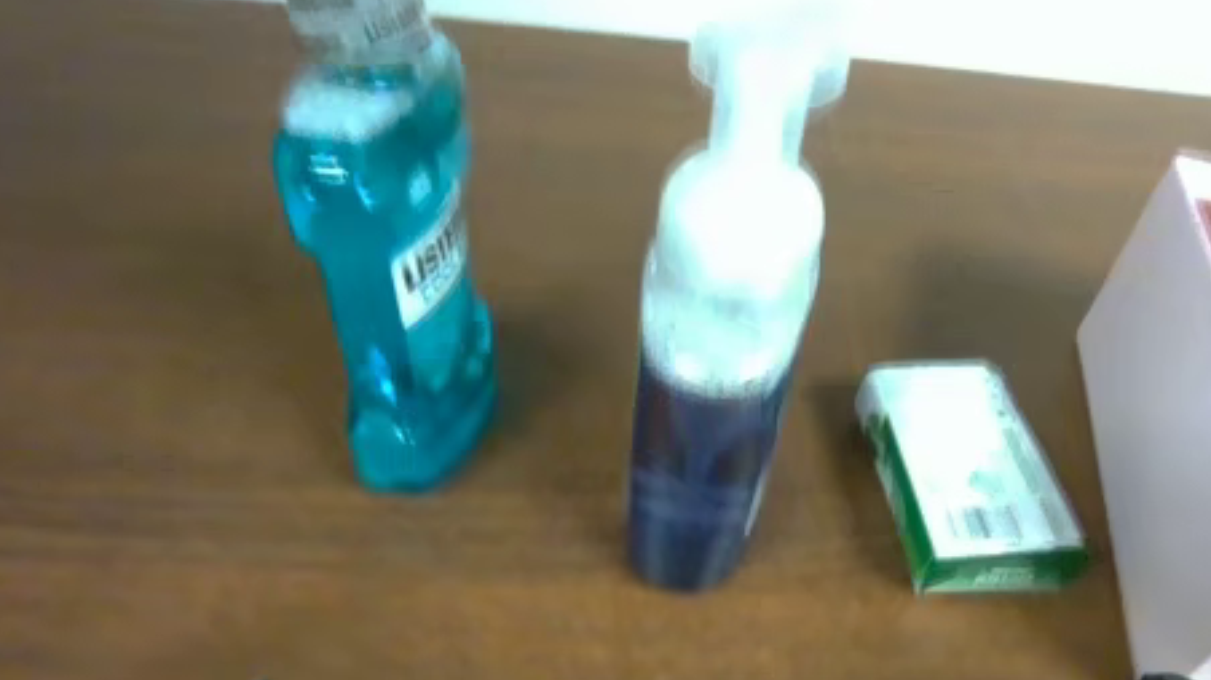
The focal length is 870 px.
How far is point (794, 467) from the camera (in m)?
0.325
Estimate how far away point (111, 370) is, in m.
0.318
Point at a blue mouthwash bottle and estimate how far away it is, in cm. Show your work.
Position in the image: (371, 159)
Endpoints: (290, 219), (461, 200)
Apparent size = sqrt((461 - 290)^2 + (219 - 200)^2) = 172 px
True size: about 4.5 cm
Distance = focal length * true size / apparent size = 870 * 4.5 / 172 = 22.8 cm
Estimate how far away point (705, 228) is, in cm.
19.9
